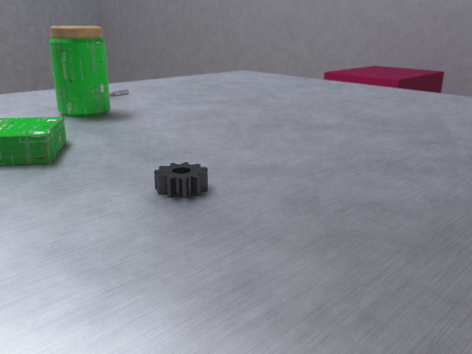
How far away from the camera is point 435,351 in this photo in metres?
0.193

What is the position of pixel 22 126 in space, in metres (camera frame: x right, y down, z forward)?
(-0.218, -0.052, 0.456)

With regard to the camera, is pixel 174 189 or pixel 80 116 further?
pixel 80 116

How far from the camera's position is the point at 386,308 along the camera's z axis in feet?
0.725

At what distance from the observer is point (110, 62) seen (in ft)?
14.498

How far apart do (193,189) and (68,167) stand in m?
0.142

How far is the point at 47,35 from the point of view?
12.910 ft

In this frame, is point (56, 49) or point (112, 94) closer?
point (56, 49)

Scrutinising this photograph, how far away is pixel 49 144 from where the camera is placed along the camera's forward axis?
1.423 feet

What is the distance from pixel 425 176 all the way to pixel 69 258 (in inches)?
12.26

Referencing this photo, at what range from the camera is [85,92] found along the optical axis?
62.2 cm

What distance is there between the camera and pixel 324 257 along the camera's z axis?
26.8cm

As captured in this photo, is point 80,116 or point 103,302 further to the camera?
point 80,116

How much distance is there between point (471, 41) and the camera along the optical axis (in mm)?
2560

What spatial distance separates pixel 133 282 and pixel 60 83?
0.463 metres

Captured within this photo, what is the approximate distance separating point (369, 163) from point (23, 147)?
1.098ft

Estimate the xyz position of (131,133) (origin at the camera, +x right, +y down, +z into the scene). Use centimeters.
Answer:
(-12.9, -5.4, 55.3)
